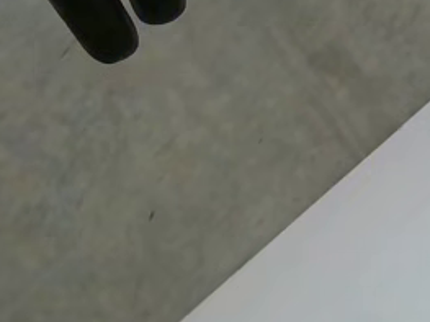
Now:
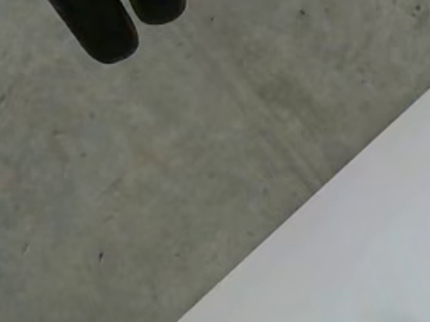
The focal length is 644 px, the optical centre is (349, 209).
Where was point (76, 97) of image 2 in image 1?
[133, 57]
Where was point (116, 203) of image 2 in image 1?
[168, 164]
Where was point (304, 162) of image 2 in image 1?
[350, 131]
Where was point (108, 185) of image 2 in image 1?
[161, 146]
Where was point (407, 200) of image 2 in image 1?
out of view
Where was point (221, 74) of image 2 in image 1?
[273, 40]
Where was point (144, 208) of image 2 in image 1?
[195, 170]
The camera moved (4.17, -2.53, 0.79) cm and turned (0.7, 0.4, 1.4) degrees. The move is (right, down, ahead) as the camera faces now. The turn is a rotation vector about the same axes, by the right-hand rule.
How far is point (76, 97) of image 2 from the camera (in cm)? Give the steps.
In image 1: (133, 57)
Lens distortion: small
Without the rotation = (133, 57) rotated by (-0.7, -0.4, -1.4) degrees = (125, 70)
Disparity in x = 125 − 76 = 49 px
Pixels from centre = 125 − 349 = -224 px
Depth = (focal length × move right − pixels from centre × move ahead) / disparity = (644 × 4.17 − (-224) × 0.79) / 49 = (2685.48 − (-176.96)) / 49 = 2862.44 / 49 = 58.4 cm
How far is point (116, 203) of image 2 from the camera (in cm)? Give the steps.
In image 1: (168, 164)
Lens distortion: small
Without the rotation = (168, 164) rotated by (-0.7, -0.4, -1.4) degrees = (162, 176)
Disparity in x = 162 − 116 = 46 px
Pixels from centre = 162 − 349 = -187 px
Depth = (focal length × move right − pixels from centre × move ahead) / disparity = (644 × 4.17 − (-187) × 0.79) / 46 = (2685.48 − (-147.73)) / 46 = 2833.21 / 46 = 61.6 cm
